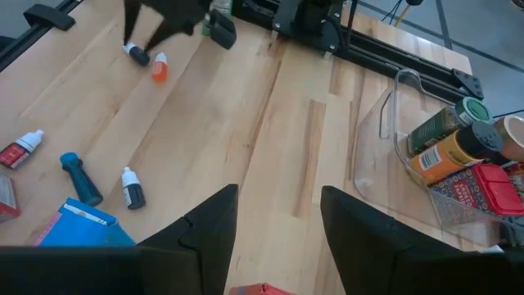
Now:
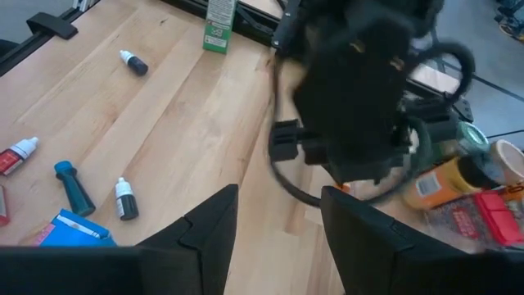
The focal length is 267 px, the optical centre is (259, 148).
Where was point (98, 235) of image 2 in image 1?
[105, 222]
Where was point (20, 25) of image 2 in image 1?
[17, 19]
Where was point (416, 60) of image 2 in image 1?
moved
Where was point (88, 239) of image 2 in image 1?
[96, 226]
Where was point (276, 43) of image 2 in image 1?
[277, 25]
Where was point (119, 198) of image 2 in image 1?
[126, 188]
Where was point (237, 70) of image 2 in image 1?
[237, 55]
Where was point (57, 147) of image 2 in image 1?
[62, 140]
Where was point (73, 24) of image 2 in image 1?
[70, 14]
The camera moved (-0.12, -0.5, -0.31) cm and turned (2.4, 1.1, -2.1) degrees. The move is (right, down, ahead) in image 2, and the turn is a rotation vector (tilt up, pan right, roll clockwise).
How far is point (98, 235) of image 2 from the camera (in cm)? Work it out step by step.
Match in image 1: (105, 222)
Lens distortion: small
Without the rotation = (105, 222) rotated by (-2.4, -1.1, 2.1) degrees = (93, 229)
Shift in y = 229 - 235 = -6 px, too small to triangulate
Depth ≈ 17.3 cm
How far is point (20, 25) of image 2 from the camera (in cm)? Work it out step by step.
Match in image 1: (17, 19)
Lens distortion: small
Without the rotation = (17, 19) rotated by (-2.4, -1.1, 2.1) degrees = (17, 22)
Shift in x = 17 - 20 = -3 px, too small to triangulate
Depth ≈ 38.7 cm
